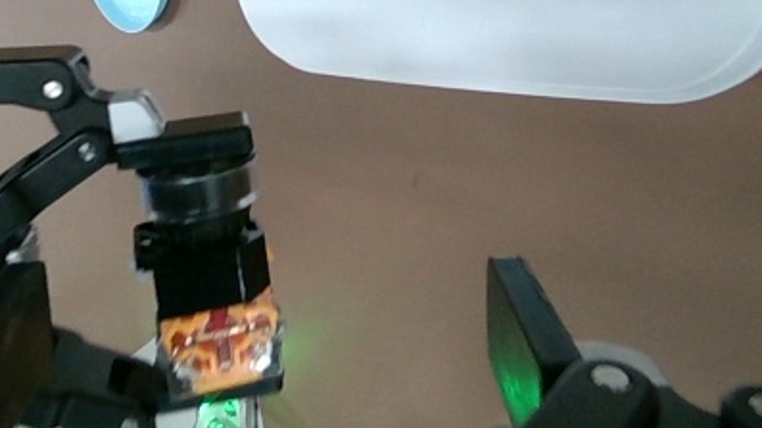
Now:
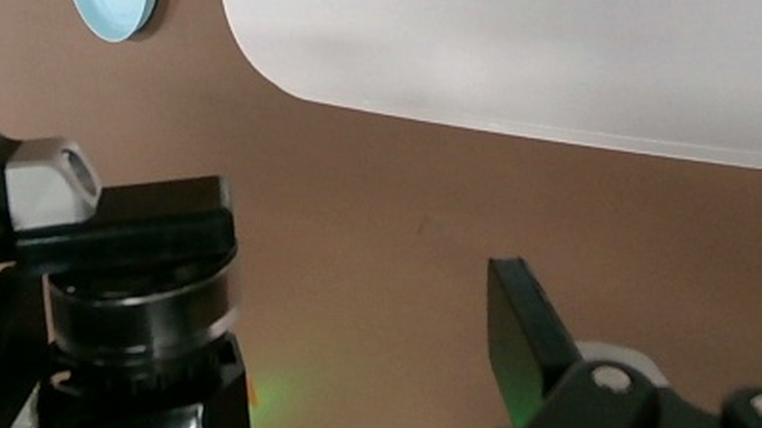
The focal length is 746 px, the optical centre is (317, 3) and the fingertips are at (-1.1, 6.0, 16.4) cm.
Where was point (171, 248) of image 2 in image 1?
[213, 150]
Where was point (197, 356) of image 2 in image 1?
[232, 218]
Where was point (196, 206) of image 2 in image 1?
[228, 125]
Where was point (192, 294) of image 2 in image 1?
[228, 177]
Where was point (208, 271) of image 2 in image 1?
[237, 164]
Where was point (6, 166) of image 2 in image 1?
[109, 103]
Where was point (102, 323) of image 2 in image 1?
[173, 195]
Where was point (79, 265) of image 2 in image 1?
[156, 163]
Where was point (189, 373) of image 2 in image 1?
[228, 230]
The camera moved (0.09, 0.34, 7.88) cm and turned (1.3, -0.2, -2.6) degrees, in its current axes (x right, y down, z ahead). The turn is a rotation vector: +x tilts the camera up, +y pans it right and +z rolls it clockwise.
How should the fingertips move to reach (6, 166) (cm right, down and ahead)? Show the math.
Same point in image 1: (109, 103)
Lens distortion: small
Without the rotation = (109, 103) rotated by (-1.3, 0.2, 2.6) degrees = (106, 111)
Shift in x = 106 - 6 = 100 px
Pixels from centre = 106 - 317 = -211 px
Depth = (focal length * move right - pixels from centre * move ahead) / shift = (746 * 0.09 - (-211) * 7.88) / 100 = (67.14 - (-1662.68)) / 100 = 1729.82 / 100 = 17.3 cm
Right of the camera = (x - centre x) * depth / focal length = (6 - 317) * 17.3 / 746 = -7.2 cm
Down from the camera = (y - centre y) * depth / focal length = (166 - 3) * 17.3 / 746 = 3.8 cm
Offset = (right, down, depth) - fingertips = (-7.2, 3.8, 17.3) - (-1.1, 6.0, 16.4) = (-6.1, -2.2, 0.9) cm
Between the fingers? no
